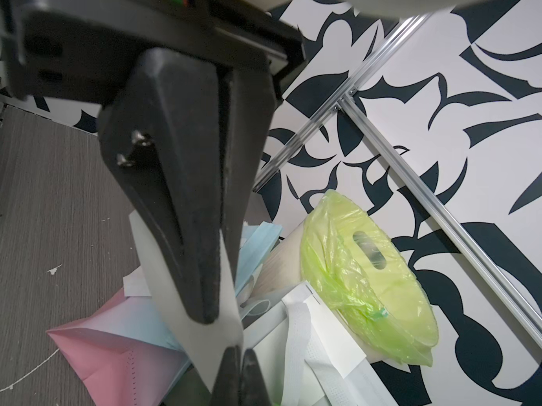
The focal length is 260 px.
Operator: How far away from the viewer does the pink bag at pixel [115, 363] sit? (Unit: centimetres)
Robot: 28.4cm
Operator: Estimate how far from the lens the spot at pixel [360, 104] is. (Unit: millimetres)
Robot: 789mm
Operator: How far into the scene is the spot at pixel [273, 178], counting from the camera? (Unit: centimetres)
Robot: 96.0cm
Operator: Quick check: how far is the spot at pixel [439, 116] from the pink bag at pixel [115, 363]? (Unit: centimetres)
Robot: 76.6cm
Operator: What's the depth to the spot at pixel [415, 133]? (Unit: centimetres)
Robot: 68.0cm
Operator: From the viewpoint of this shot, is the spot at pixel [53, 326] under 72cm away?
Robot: yes
